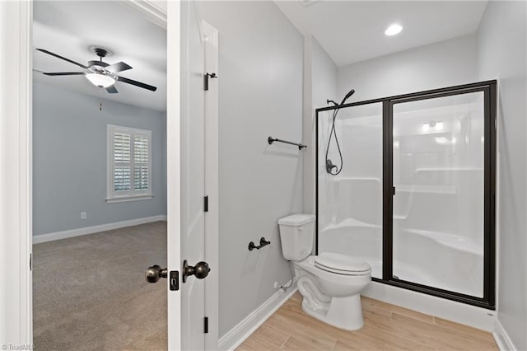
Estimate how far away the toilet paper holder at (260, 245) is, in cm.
184.4
